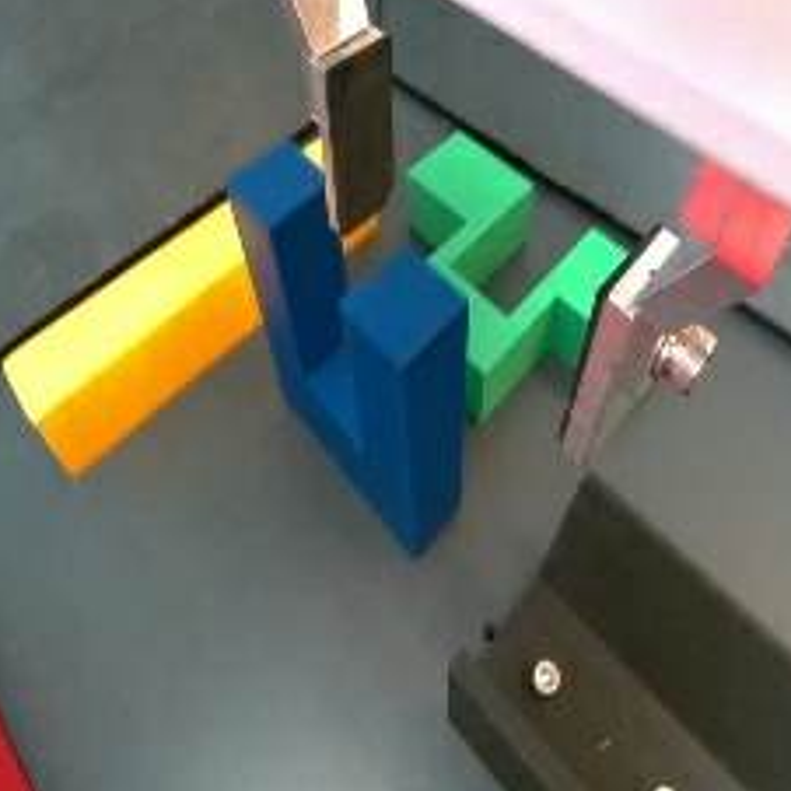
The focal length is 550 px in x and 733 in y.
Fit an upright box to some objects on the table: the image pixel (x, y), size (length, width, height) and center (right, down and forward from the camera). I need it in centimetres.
blue U-shaped block: [376, 369]; [9.8, 3.1, 9.9]; [-1.7, -0.6, 22.8] cm

